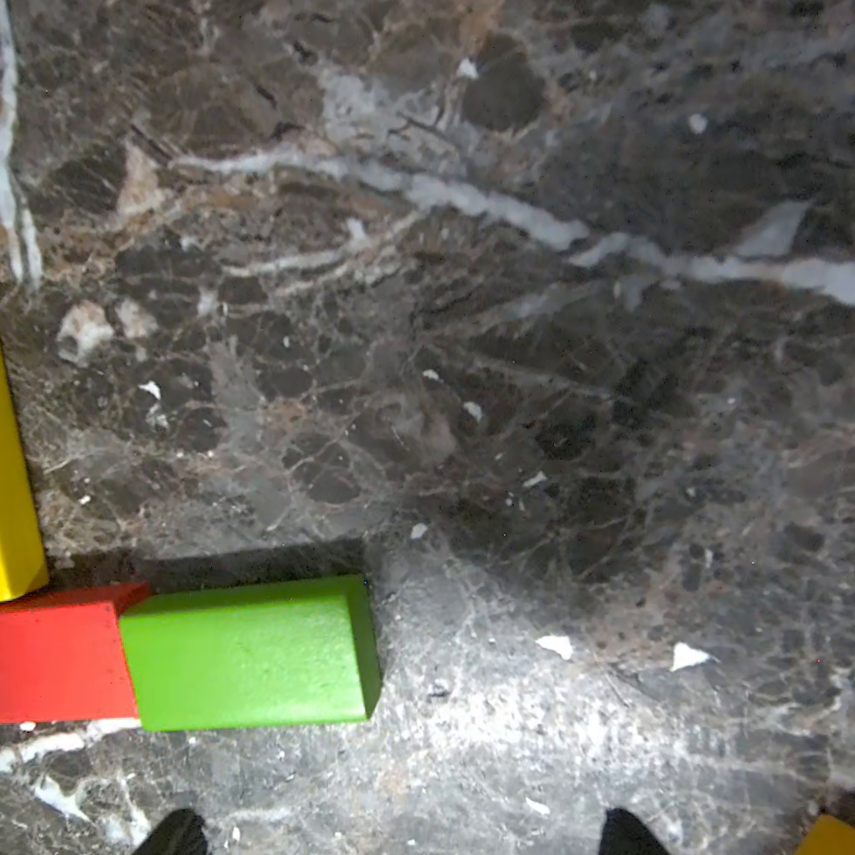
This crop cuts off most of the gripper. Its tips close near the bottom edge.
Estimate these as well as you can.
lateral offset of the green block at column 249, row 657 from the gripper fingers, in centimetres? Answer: Something like 3.5 centimetres left.
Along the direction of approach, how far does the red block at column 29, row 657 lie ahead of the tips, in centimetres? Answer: That'd be 5.5 centimetres.
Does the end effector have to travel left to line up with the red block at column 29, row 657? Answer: Yes
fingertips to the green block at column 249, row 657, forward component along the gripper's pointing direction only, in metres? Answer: Roughly 0.045 metres.
